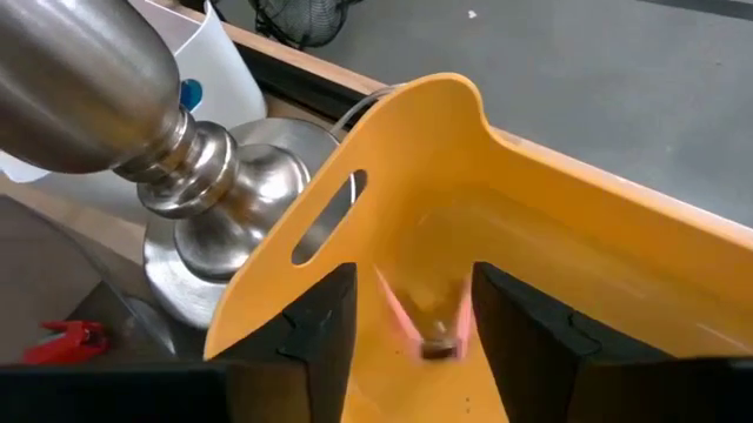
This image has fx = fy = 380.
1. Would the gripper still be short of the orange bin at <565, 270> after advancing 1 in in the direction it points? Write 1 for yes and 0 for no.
1
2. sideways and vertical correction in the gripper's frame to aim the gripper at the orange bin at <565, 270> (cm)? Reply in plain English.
The in-plane displacement from the gripper axis to the orange bin at <565, 270> amounts to 7.2 cm to the right and 3.0 cm down.
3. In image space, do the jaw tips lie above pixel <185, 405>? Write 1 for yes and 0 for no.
1.
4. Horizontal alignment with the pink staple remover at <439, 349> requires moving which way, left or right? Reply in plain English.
To grasp the pink staple remover at <439, 349>, the jaws have to slide right.
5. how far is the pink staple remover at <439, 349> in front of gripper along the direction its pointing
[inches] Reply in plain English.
The remaining forward travel before the fingers are even with the pink staple remover at <439, 349> is 1.8 in.
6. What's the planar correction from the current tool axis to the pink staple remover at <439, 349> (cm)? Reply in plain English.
To center the pink staple remover at <439, 349> on the tool axis, the gripper moves 1.5 cm to the right and 6.5 cm down.
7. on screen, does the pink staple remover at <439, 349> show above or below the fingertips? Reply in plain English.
The pink staple remover at <439, 349> appears below the fingertips in the photo.
